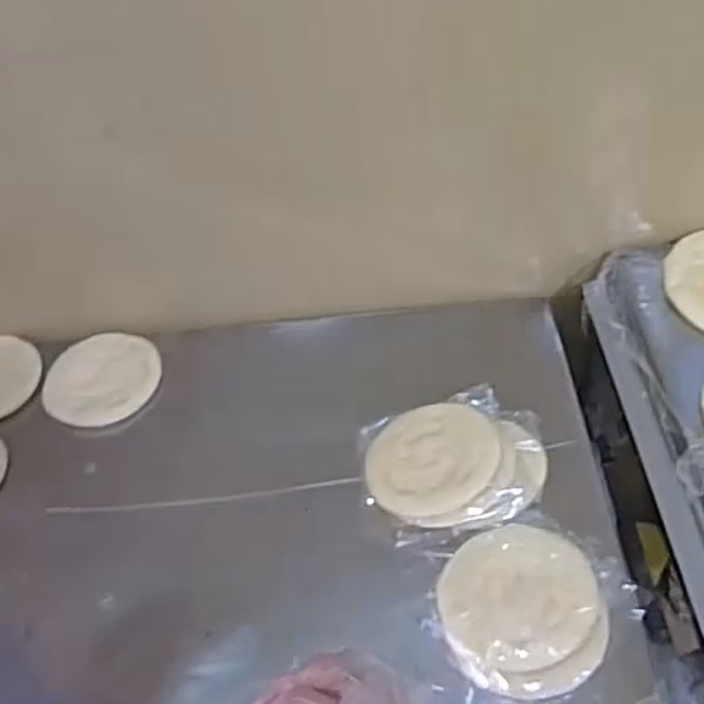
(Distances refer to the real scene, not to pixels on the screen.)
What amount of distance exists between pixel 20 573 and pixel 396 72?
0.695m

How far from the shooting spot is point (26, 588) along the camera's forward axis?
2.903 ft

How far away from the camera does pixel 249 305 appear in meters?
1.091

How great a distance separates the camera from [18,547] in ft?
3.006

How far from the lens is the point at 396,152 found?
940 millimetres

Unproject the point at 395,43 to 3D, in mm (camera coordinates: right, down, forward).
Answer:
(47, -329, 851)

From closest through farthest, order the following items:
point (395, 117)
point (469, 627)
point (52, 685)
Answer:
point (469, 627) < point (52, 685) < point (395, 117)

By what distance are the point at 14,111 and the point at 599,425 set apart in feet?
2.831

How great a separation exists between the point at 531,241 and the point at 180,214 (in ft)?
1.503

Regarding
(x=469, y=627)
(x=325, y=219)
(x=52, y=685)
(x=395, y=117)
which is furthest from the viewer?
(x=325, y=219)

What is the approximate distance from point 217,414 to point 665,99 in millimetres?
696

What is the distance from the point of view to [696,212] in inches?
39.72

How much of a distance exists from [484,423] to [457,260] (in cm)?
25.5

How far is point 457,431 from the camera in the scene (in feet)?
2.941

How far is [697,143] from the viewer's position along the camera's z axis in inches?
36.89

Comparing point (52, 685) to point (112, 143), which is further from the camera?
point (112, 143)

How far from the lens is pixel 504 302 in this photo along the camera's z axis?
111.5cm

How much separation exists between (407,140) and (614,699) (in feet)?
2.072

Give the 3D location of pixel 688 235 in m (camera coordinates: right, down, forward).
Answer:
(0.430, -0.149, 0.993)

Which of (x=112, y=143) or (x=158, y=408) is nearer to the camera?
(x=112, y=143)

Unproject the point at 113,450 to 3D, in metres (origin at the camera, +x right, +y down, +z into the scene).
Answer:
(-0.299, 0.124, 1.007)

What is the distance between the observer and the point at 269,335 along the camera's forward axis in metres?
1.118

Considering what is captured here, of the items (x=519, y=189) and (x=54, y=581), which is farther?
(x=519, y=189)
